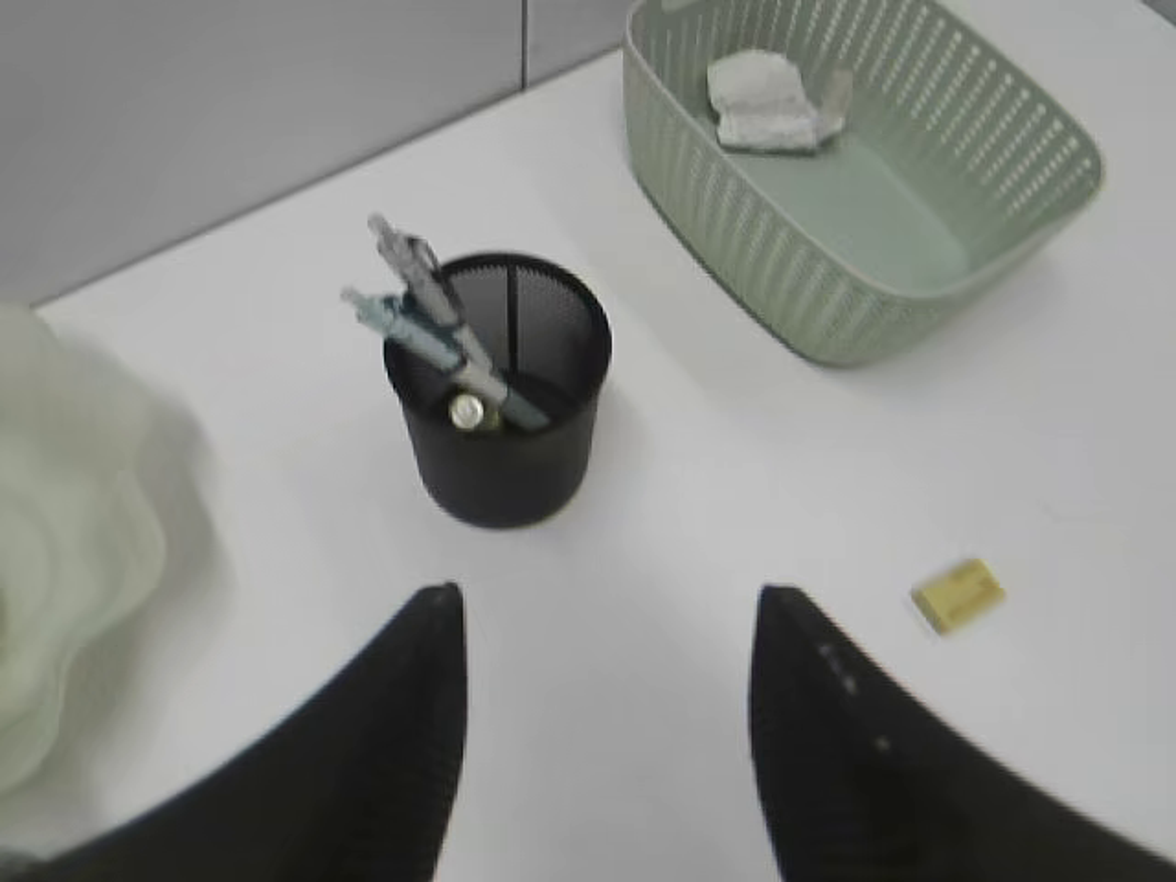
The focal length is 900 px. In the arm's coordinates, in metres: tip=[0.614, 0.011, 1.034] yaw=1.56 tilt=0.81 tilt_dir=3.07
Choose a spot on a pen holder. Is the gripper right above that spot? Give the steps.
Pen holder: pixel (502, 394)
Spot straight below the gripper: (550, 770)
Offset right in the picture ≈ -0.023 m
Offset up in the picture ≈ 0.115 m
Picture right, in the arm's axes = (cos(yaw), sin(yaw)) = (cos(1.56), sin(1.56)) = (0.011, 1.000)
Picture up, in the arm's axes = (-sin(yaw), cos(yaw)) = (-1.000, 0.011)
Move = offset right × picture right + offset up × picture up = -0.023 × (0.011, 1.000) + 0.115 × (-1.000, 0.011) = (-0.115, -0.022) m
Target = tip + move = (0.614, 0.011) + (-0.115, -0.022) = (0.499, -0.011) m
Distance to move = √((-0.115)² + (-0.022)²) = 0.117 m
Lined up (within 0.02 m)? 0.117 ≥ 0.02, so no
